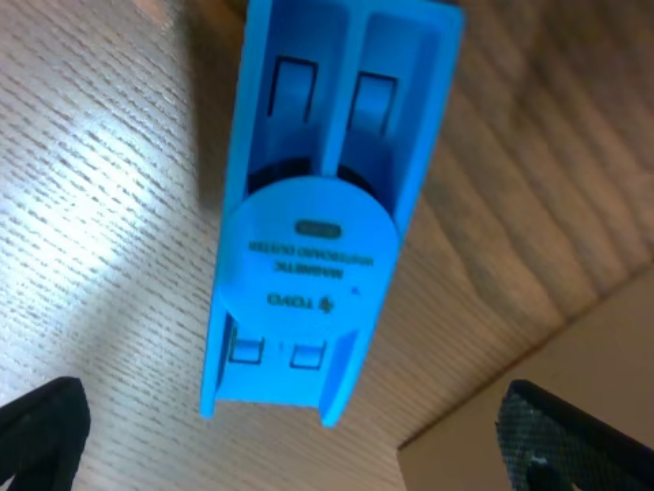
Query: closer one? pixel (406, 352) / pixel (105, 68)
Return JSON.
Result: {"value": "pixel (105, 68)"}
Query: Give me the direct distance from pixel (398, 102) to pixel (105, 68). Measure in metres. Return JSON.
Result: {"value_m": 0.081}
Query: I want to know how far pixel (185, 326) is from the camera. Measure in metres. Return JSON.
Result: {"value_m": 0.160}
